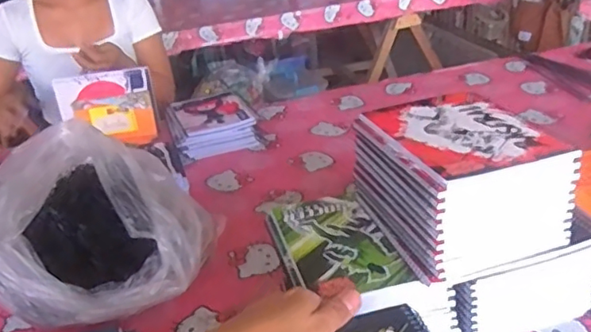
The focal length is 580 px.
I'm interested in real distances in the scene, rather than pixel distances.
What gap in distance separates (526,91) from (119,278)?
104.2 centimetres

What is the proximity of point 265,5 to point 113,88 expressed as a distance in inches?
55.09

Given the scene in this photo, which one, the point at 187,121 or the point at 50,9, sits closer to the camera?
the point at 187,121

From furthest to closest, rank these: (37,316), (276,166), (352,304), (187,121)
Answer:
(187,121)
(276,166)
(37,316)
(352,304)

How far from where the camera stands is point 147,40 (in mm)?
1541

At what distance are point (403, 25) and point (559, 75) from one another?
134.9cm

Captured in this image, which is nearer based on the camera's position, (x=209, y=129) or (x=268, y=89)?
(x=209, y=129)

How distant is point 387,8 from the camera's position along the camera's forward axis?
8.273 ft

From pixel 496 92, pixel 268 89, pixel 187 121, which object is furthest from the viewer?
pixel 268 89

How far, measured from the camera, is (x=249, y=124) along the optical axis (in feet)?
3.93

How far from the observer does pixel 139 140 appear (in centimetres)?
127.5

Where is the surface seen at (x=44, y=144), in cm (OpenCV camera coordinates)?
(-35.6, -3.0, 81.8)

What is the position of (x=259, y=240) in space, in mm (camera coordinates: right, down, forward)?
(-55, 114, 888)

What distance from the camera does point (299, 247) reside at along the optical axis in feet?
2.20

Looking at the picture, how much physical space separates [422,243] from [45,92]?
49.09 inches

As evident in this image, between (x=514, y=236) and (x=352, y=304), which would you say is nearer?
(x=352, y=304)

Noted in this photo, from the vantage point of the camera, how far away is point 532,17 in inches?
90.99

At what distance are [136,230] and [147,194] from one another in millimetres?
53

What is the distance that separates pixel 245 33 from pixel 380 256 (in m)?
1.88

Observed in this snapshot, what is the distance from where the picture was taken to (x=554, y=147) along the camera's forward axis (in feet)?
1.90

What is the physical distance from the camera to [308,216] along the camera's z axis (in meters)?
0.73

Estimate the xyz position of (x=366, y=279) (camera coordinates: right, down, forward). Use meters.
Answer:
(0.074, 0.118, 0.603)

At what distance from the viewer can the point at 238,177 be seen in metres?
1.09
